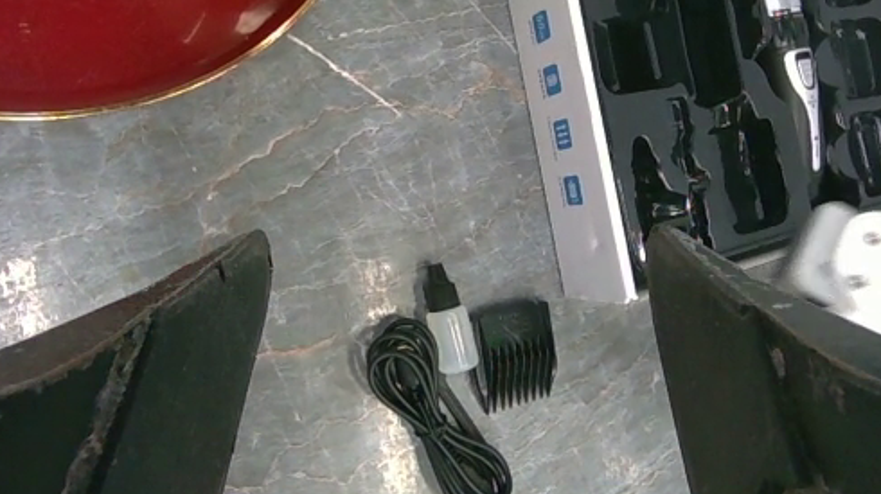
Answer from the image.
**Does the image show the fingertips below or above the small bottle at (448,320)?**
above

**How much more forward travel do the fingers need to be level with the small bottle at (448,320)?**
7.9 centimeters

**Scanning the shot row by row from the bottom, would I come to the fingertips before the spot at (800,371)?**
no

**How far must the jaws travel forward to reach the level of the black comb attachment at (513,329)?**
8.6 centimeters

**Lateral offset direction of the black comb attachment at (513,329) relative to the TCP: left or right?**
right

